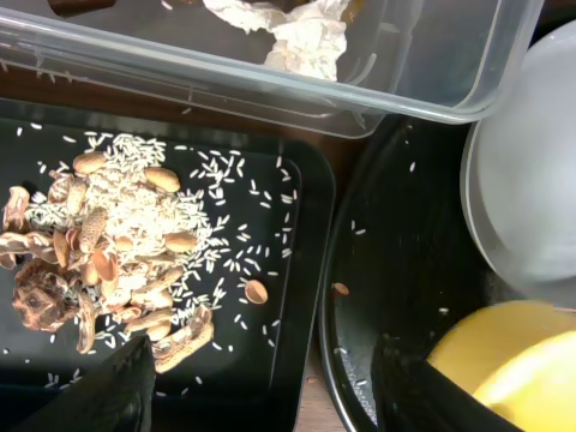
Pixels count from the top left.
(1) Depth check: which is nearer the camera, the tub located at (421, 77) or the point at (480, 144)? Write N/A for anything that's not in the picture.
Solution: tub located at (421, 77)
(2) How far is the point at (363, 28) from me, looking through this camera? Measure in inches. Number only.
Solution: 9.2
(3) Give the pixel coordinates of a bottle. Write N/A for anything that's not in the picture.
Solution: N/A
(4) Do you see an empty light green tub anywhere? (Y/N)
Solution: N
